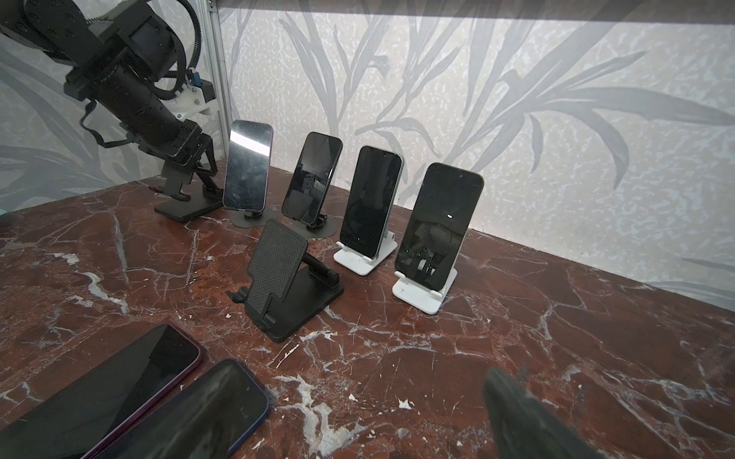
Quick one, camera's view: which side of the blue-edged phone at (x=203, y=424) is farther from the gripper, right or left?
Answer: left
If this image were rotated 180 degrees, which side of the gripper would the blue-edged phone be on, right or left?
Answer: right
